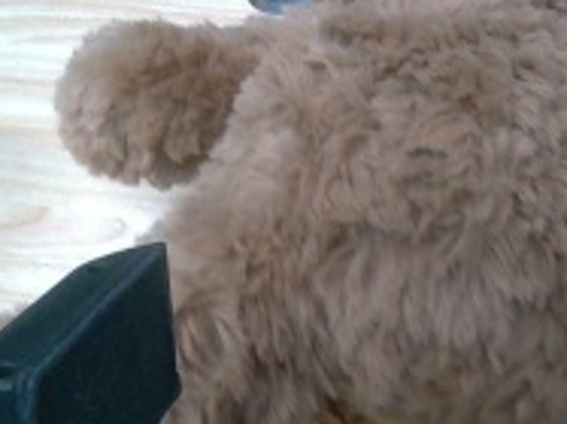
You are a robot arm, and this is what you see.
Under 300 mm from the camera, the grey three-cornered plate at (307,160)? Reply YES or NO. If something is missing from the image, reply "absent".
absent
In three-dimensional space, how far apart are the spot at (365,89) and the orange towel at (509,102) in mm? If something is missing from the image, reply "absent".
absent
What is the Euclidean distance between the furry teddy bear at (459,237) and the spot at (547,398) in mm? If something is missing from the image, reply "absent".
43
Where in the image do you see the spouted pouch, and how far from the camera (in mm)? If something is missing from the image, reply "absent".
absent
